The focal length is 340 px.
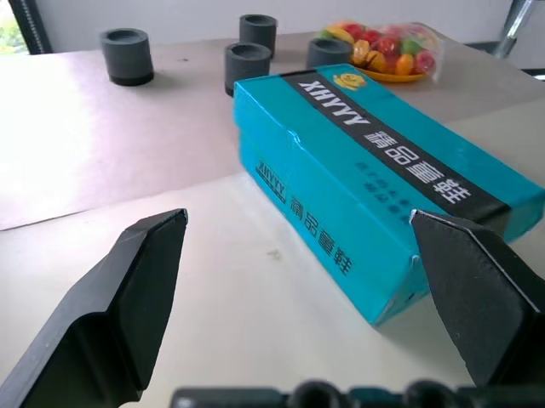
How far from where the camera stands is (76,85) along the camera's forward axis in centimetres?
47.5

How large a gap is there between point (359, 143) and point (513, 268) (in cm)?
19.5

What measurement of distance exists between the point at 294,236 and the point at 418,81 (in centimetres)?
43.2

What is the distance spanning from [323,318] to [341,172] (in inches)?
4.06

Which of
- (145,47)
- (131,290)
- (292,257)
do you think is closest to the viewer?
(131,290)

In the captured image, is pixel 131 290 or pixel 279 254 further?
pixel 279 254

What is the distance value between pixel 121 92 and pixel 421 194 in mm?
432

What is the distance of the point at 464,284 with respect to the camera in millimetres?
77

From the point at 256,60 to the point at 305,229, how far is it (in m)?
0.263

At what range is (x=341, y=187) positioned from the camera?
0.213 metres

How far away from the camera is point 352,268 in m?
0.228

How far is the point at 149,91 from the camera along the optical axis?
0.480 meters

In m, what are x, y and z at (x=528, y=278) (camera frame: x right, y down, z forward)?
(0.050, 0.014, 0.064)

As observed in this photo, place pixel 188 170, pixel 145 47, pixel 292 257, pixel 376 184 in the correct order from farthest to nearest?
1. pixel 145 47
2. pixel 188 170
3. pixel 292 257
4. pixel 376 184

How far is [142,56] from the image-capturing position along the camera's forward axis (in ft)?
1.553

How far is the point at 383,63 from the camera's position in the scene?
0.524 meters

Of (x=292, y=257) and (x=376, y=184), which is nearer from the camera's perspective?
(x=376, y=184)

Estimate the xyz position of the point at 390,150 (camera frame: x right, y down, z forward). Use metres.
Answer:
(0.087, -0.040, 0.247)

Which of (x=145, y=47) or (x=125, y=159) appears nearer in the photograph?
(x=125, y=159)

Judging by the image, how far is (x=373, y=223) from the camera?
194mm

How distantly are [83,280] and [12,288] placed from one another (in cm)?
23.8

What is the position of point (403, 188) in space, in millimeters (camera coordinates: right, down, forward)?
(84, -11, 215)

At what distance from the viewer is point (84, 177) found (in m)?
0.339
